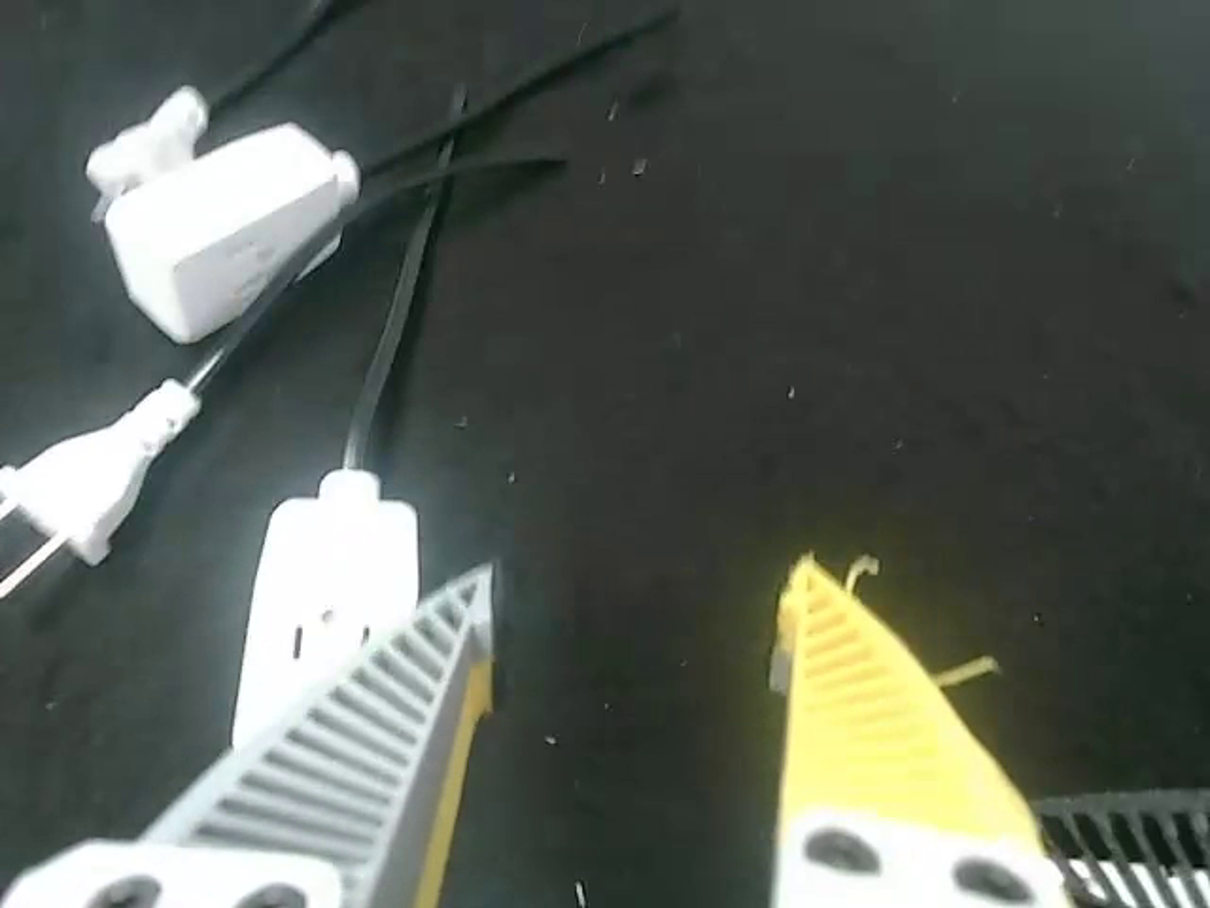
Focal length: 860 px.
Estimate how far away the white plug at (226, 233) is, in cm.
19.7
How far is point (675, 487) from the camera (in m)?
0.22
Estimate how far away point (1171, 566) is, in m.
0.23
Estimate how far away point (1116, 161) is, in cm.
31.2
